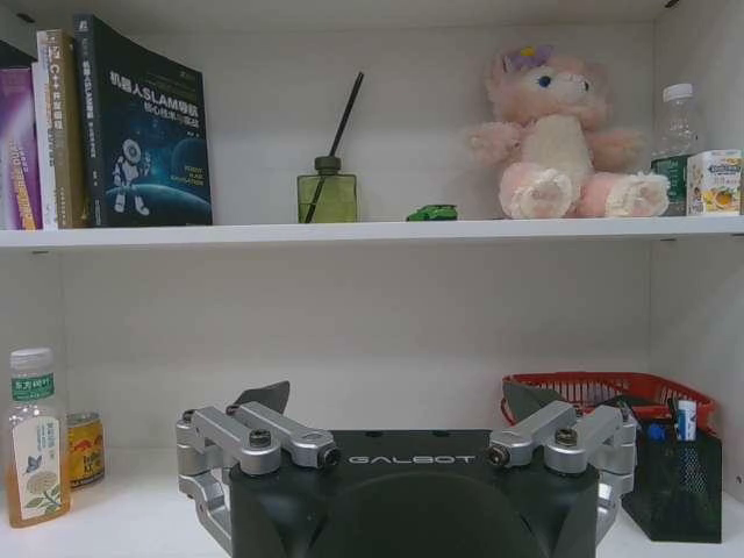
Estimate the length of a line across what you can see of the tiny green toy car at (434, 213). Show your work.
True size ≈ 5.5 cm
Edge pixels: (412, 213), (457, 213)
Size in the image = 457 − 412 = 45 px
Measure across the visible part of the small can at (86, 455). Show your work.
True size ≈ 9.4 cm
Edge pixels: (86, 413), (86, 484)
Size in the image = 484 − 413 = 71 px
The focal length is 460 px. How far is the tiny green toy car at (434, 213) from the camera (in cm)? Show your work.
Depth = focal length × true size ÷ size in the image = 460 × 5.5 ÷ 45 = 56.2 cm
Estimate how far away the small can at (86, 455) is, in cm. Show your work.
Depth = focal length × true size ÷ size in the image = 460 × 9.4 ÷ 71 = 60.9 cm
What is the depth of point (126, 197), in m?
0.570
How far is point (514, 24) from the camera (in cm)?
69.8
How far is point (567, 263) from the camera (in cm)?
72.6
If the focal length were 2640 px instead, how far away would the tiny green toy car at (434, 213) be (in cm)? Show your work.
Depth = focal length × true size ÷ size in the image = 2640 × 5.5 ÷ 45 = 322.7 cm
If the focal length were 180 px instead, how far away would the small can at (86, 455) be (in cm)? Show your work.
Depth = focal length × true size ÷ size in the image = 180 × 9.4 ÷ 71 = 23.8 cm
